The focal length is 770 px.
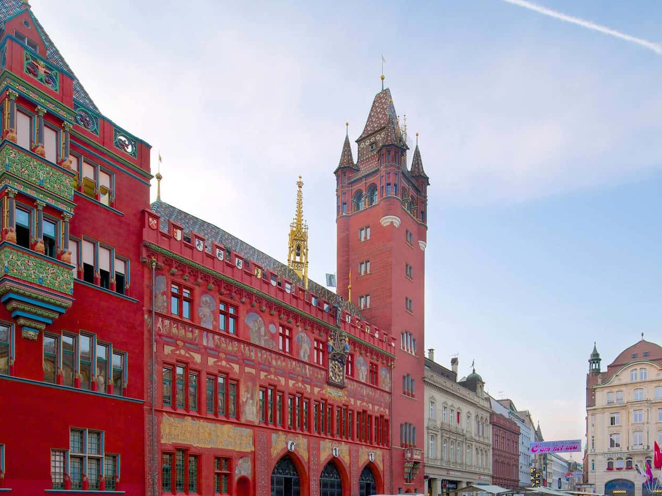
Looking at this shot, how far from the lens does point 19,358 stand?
24316mm

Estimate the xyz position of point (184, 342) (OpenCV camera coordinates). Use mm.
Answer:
(-6112, 3953, 32612)

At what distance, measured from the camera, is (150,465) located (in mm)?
29648

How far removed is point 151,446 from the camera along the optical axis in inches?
1176

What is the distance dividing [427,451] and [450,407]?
7714 mm

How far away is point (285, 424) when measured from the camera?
3942cm

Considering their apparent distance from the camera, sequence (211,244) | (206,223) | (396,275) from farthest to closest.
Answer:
(396,275), (206,223), (211,244)

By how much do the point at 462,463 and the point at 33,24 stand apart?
54559 mm

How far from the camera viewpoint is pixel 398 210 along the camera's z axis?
58017 millimetres

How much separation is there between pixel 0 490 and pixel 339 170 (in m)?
43.1

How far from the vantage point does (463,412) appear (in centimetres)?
7052

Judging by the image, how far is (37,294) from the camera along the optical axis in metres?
24.1

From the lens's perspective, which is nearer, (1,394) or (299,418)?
(1,394)

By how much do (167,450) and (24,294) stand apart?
9.97 metres

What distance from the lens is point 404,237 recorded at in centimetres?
5905

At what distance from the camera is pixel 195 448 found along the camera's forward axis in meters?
32.4

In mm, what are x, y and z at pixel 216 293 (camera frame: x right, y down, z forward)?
(-5136, 2044, 35124)

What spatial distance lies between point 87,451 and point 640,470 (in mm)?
53419

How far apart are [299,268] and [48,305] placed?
29585mm

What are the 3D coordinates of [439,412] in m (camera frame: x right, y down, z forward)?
(9.02, 13.70, 63.69)

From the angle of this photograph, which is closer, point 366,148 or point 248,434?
point 248,434

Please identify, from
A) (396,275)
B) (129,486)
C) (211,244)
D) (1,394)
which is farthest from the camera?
(396,275)

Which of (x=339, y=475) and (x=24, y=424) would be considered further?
(x=339, y=475)
